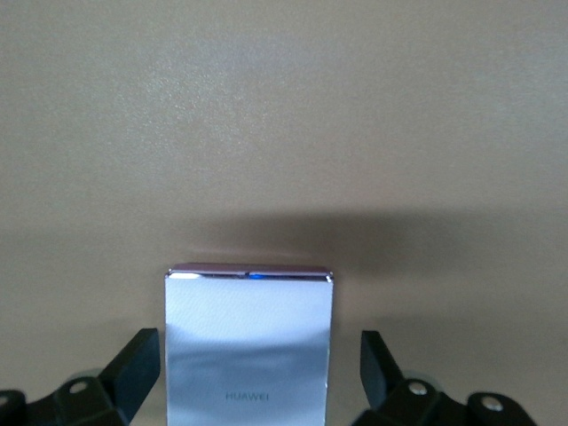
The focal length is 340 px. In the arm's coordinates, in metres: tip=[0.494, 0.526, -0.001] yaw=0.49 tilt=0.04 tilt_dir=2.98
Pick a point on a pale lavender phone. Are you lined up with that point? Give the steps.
Pale lavender phone: pixel (248, 347)
Going straight down, the gripper lands at: (263, 339)
Gap right in the picture ≈ -0.005 m
Gap up in the picture ≈ 0.001 m
Picture right, in the arm's axes = (cos(yaw), sin(yaw)) = (cos(0.49), sin(0.49)) = (0.882, 0.471)
Picture up, in the arm's axes = (-sin(yaw), cos(yaw)) = (-0.471, 0.882)
Move = gap right × picture right + gap up × picture up = -0.005 × (0.882, 0.471) + 0.001 × (-0.471, 0.882) = (-0.005, -0.001) m
New position = tip + move = (0.494, 0.526) + (-0.005, -0.001) = (0.489, 0.525) m
Distance to move = √((-0.005)² + (-0.001)²) = 0.005 m
Lined up (within 0.02 m)? 0.005 < 0.02, so yes
